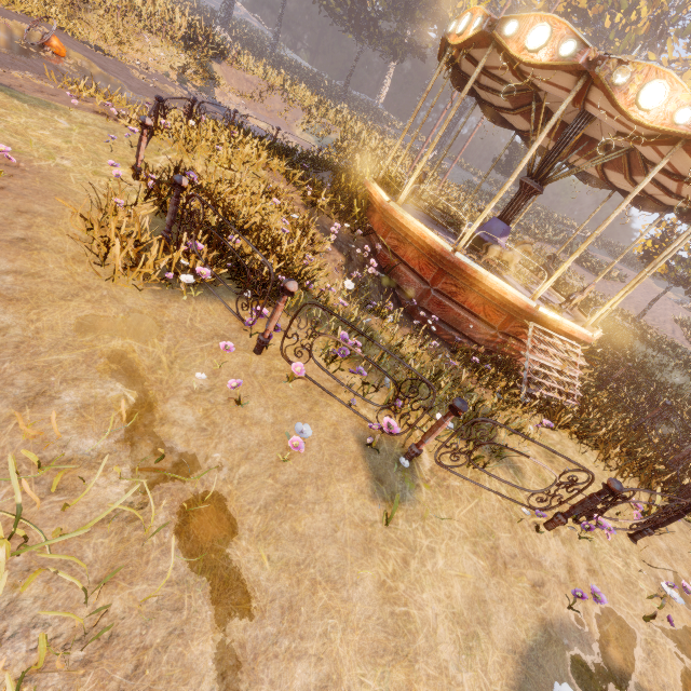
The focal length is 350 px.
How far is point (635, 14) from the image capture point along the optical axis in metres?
29.5

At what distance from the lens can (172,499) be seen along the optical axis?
2357 millimetres

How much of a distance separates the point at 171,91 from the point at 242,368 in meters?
16.5

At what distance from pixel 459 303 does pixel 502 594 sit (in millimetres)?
5849

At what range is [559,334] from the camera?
317 inches

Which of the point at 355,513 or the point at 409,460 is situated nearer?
the point at 355,513

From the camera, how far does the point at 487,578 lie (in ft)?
10.3

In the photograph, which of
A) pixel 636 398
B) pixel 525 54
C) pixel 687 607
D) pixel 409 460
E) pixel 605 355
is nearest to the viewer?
pixel 409 460

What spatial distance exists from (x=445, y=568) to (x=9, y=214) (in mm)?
5438

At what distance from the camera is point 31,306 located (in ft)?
9.45

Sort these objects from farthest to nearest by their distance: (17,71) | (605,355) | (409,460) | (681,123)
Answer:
(605,355)
(17,71)
(681,123)
(409,460)

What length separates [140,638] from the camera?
5.78 feet

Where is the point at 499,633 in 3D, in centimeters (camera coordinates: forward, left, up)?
(281, -125, -234)

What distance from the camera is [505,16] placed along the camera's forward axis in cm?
606

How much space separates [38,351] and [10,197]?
2.35m

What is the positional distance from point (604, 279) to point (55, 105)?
32.5 meters

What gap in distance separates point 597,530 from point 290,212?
7.74 meters

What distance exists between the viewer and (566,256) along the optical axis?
28.8m

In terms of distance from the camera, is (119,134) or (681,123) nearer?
(681,123)

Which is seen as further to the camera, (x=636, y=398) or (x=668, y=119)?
(x=636, y=398)

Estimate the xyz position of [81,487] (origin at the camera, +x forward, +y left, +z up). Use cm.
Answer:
(212, 162, -87)

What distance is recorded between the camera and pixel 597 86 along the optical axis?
5836 millimetres

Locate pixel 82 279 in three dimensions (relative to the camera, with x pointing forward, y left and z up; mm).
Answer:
(3377, 2570, 649)
